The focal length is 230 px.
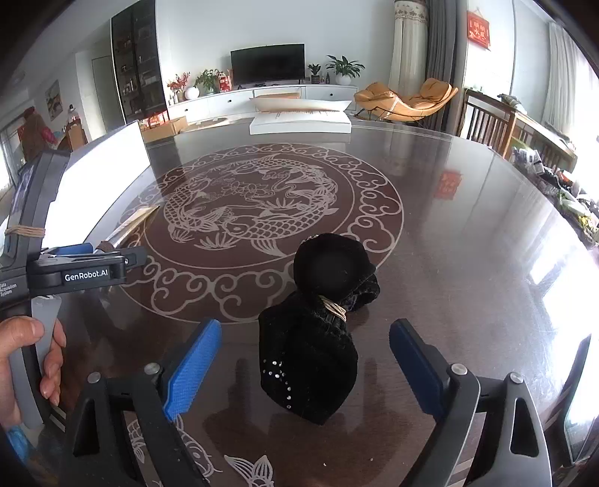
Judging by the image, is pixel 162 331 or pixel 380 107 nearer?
pixel 162 331

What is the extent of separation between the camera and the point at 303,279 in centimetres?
13.2

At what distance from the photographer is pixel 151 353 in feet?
0.43

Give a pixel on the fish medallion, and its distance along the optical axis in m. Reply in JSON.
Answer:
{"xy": [261, 217], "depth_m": 0.227}

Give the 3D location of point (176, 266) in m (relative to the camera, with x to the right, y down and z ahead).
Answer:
(-0.113, 0.008, 0.186)

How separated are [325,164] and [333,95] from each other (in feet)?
8.34

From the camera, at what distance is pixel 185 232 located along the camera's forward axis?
0.709 ft

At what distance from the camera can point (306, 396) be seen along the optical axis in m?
0.09

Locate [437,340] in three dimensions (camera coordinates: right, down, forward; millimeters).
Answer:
(96, 59, 136)

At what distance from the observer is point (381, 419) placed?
0.10 m

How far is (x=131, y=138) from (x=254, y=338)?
1.332ft

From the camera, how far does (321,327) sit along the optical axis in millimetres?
106

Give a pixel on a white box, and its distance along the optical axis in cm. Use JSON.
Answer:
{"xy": [299, 122], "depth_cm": 40.1}

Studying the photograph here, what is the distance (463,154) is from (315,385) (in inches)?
21.26

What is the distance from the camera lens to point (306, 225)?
0.714 feet

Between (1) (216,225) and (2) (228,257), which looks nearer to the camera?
(2) (228,257)

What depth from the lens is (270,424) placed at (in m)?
0.11

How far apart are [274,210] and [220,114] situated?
2.84 metres

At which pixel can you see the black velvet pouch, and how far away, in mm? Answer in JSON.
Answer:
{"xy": [310, 359], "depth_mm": 99}

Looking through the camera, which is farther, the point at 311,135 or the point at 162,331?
the point at 311,135
